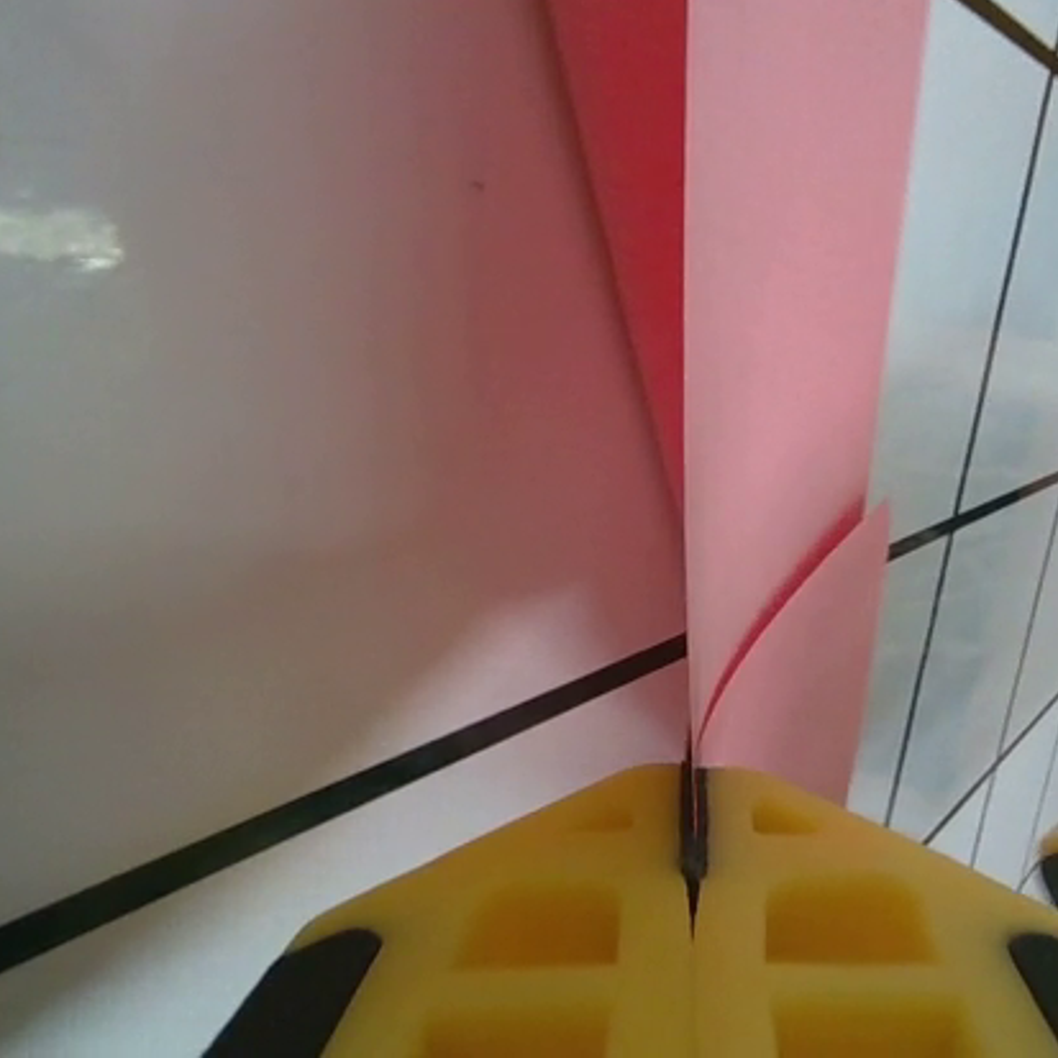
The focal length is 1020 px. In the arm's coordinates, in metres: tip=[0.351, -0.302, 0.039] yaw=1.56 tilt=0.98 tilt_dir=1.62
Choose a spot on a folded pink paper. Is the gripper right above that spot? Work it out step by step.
Folded pink paper: at (800, 213)
Spot straight below the gripper: (474, 709)
Error right in the picture ≈ 0.063 m
Error up in the picture ≈ 0.044 m
Picture right, in the arm's axes = (cos(yaw), sin(yaw)) = (cos(1.56), sin(1.56)) = (0.011, 1.000)
Picture up, in the arm's axes = (-sin(yaw), cos(yaw)) = (-1.000, 0.011)
Move = error right · picture right + error up · picture up = 0.063 · (0.011, 1.000) + 0.044 · (-1.000, 0.011) = (-0.043, 0.063) m
Target = tip + move = (0.351, -0.302) + (-0.043, 0.063) = (0.308, -0.239) m
Distance to move = √((-0.043)² + 0.063²) = 0.076 m
Lined up (within 0.02 m)? 0.076 ≥ 0.02, so no
